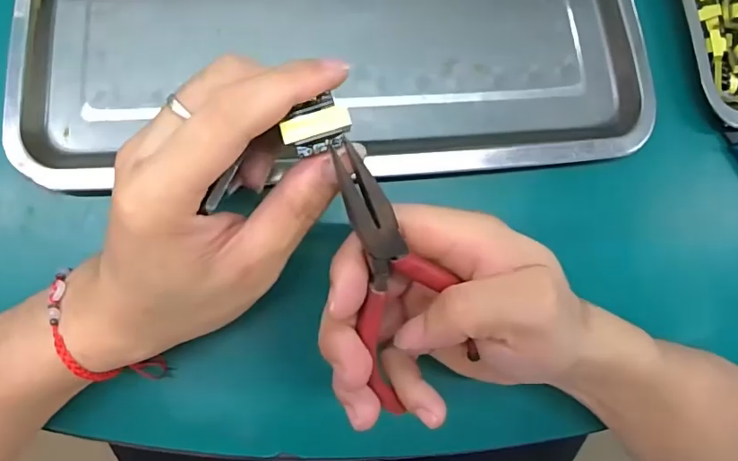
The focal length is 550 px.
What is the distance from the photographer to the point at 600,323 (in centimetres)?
24.4

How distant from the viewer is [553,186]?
0.305 meters

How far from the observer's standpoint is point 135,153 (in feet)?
0.595

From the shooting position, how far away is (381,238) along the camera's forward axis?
0.661 ft

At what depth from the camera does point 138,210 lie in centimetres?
17.1

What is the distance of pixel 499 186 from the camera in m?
0.299

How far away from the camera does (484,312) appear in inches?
8.07

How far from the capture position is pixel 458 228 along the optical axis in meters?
0.218

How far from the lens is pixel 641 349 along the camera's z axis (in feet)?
0.810
